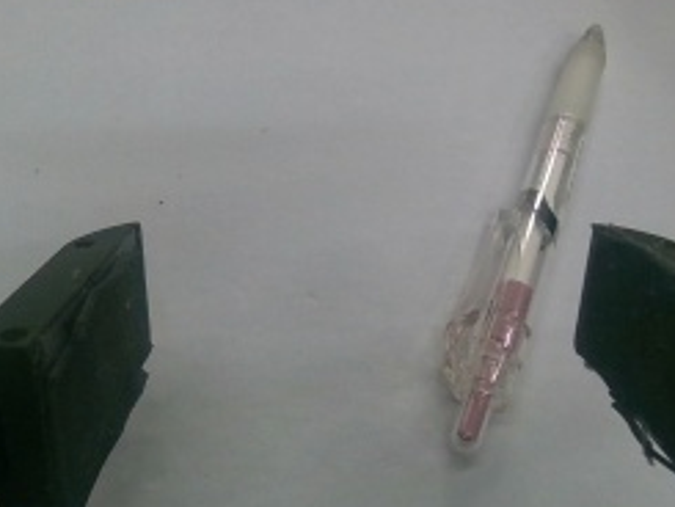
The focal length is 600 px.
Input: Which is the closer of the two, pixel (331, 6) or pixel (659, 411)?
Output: pixel (659, 411)
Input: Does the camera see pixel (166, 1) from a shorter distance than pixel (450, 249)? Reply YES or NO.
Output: NO
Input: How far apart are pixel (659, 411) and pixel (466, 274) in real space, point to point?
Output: 2.6 in
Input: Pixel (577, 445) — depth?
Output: 5.0 in
